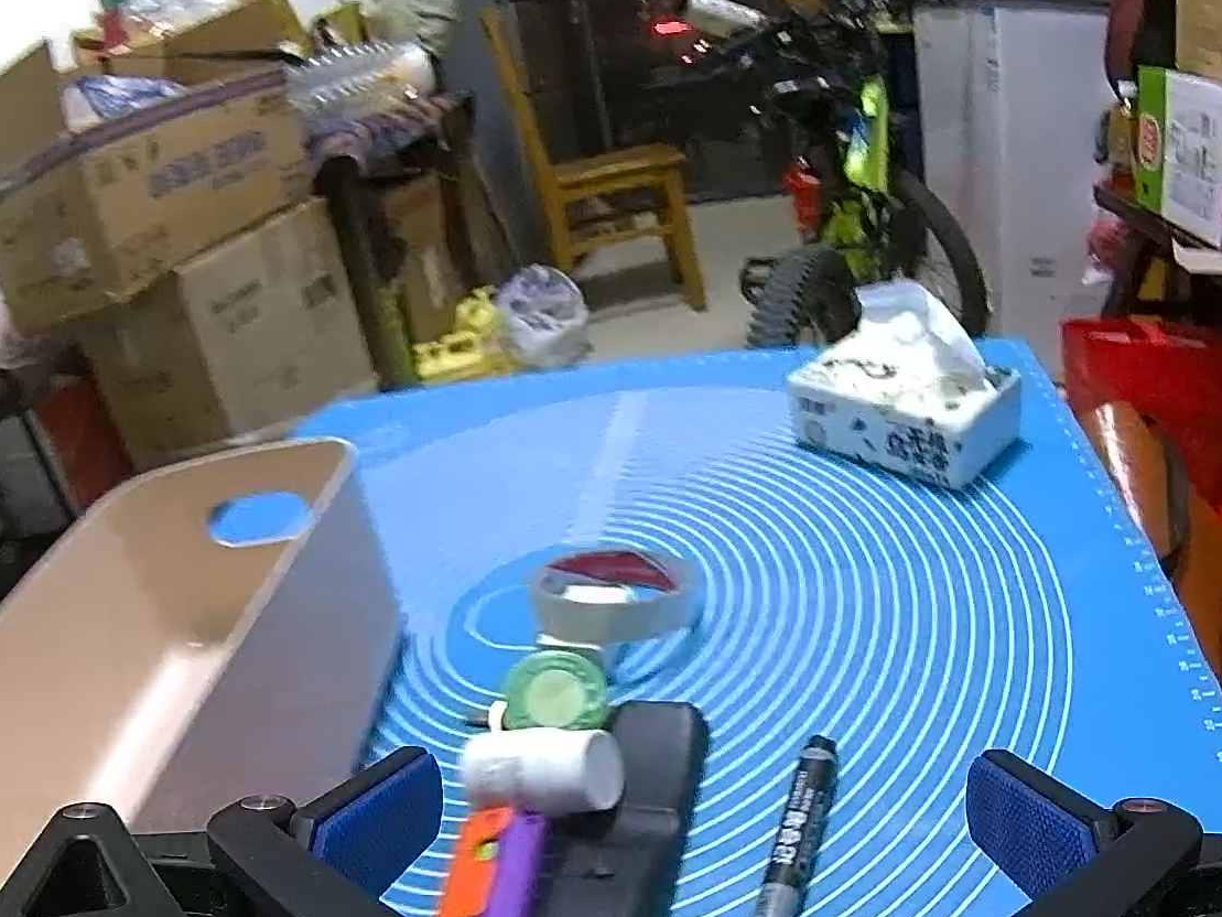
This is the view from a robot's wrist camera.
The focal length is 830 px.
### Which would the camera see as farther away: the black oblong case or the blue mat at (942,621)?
blue mat

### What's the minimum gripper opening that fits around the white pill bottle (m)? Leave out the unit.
0.035

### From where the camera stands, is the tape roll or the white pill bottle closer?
white pill bottle

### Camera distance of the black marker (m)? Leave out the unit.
0.296

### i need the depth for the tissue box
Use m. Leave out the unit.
0.495

